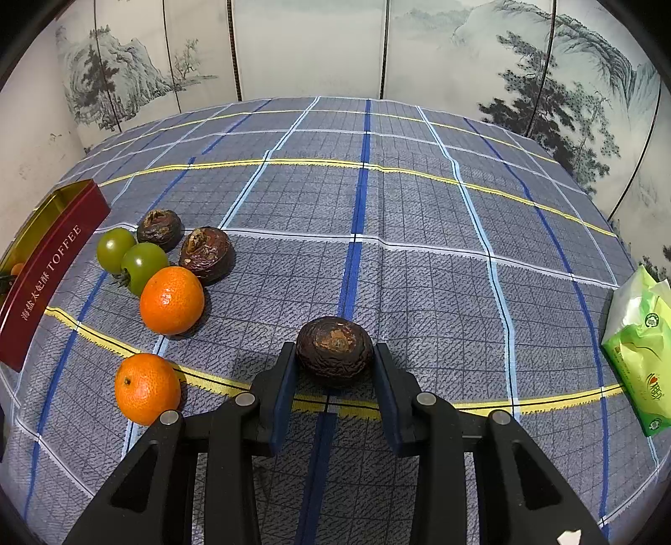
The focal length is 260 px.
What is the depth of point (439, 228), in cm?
18.6
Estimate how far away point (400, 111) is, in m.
0.386
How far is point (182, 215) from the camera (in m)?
0.199
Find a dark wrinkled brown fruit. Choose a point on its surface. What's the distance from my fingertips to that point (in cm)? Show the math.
Where the fingertips would meet: at (336, 355), depth ~ 12.9 cm
Dark wrinkled brown fruit: at (334, 349), depth ~ 10.6 cm
Ahead = object depth - fingertip depth = 10.6 - 12.9 = -2.3 cm
Right of the fingertips ~ -0.1 cm
Down from the fingertips ~ -0.9 cm
Total distance = sqrt(ahead**2 + right**2 + down**2) = sqrt((-2.3)**2 + (-0.1)**2 + (-0.9)**2) = 2.5 cm
